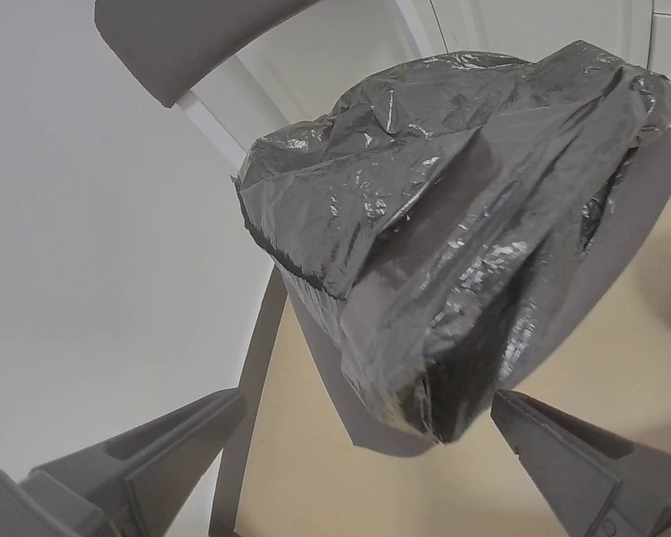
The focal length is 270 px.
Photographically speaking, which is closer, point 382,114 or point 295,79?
point 382,114

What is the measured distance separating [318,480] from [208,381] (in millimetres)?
369

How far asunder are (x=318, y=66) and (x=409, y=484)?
88.9cm

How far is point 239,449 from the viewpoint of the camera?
0.695 meters

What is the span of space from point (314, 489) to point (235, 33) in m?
0.879

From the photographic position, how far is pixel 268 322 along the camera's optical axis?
0.832 meters

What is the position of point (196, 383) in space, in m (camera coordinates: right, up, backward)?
(-0.349, -0.286, -0.620)

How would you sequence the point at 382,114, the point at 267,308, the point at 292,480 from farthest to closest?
the point at 267,308 → the point at 292,480 → the point at 382,114

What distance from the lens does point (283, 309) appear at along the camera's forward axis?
2.911 feet

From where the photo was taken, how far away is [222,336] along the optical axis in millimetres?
697

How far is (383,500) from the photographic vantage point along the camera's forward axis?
0.477 m

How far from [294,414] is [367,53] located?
86.9cm

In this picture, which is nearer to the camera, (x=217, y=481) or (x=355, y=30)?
(x=355, y=30)

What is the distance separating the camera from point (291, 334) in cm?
82.4

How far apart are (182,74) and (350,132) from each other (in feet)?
0.702

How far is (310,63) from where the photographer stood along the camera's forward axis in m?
0.478

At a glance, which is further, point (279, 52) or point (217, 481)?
point (217, 481)

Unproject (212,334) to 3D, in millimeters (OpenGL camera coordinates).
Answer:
(-321, -171, -675)

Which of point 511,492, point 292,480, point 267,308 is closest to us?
point 511,492

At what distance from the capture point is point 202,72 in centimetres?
26.2

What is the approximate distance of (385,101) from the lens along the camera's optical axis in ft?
0.789

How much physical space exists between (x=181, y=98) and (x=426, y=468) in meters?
0.748

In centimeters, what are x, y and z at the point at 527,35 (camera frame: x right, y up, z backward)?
(32.0, 40.4, -30.3)
